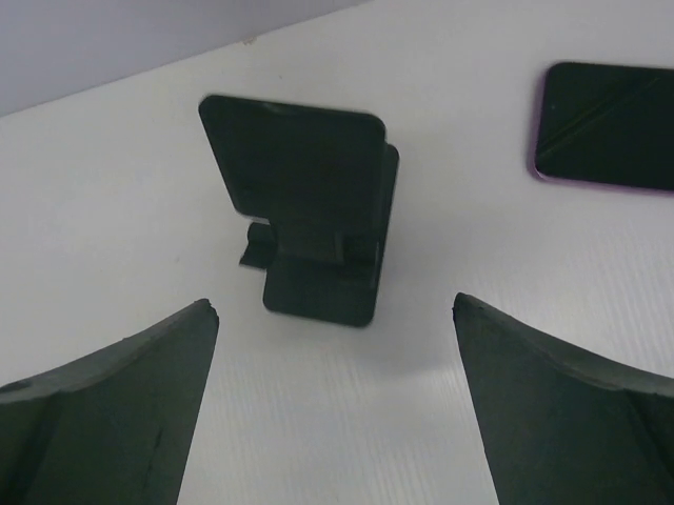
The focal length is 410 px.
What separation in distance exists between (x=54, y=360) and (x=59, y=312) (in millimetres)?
33

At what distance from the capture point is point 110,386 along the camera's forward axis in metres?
0.081

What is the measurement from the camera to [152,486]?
99mm

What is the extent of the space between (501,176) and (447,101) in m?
0.058

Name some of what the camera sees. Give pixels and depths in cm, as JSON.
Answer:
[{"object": "black stand", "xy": [317, 233], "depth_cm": 19.0}]

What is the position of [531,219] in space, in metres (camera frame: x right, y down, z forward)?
(0.115, -0.023, 0.244)

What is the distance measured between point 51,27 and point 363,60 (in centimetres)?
18.8

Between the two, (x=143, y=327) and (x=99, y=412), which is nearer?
(x=99, y=412)

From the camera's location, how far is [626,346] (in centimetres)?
23.2

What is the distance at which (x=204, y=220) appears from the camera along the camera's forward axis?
0.903 feet

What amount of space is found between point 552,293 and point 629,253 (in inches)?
1.91

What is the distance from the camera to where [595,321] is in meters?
0.235

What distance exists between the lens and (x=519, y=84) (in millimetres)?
248

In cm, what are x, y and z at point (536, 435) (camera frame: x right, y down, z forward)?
(4.3, 3.9, 8.9)

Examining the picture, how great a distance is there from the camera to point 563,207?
241 millimetres

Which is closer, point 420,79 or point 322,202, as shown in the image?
point 322,202

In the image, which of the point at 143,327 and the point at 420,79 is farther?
the point at 143,327

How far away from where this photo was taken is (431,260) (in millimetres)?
251
